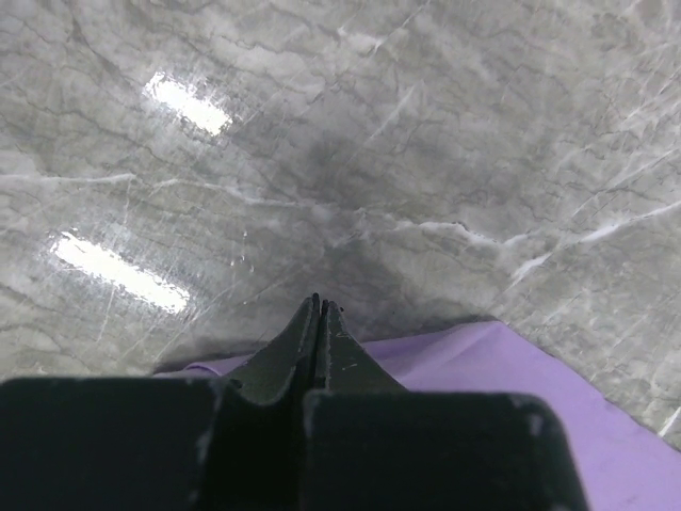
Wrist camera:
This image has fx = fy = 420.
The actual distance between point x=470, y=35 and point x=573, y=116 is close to 0.06 m.
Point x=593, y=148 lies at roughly 0.18 m from the camera.
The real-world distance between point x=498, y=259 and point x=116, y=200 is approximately 0.16 m.
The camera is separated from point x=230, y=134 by 0.16 m.
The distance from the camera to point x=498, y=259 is 0.19 m.
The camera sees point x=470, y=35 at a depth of 0.16 m.
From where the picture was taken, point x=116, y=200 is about 0.15 m away.
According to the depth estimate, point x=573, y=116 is 0.18 m from the camera.
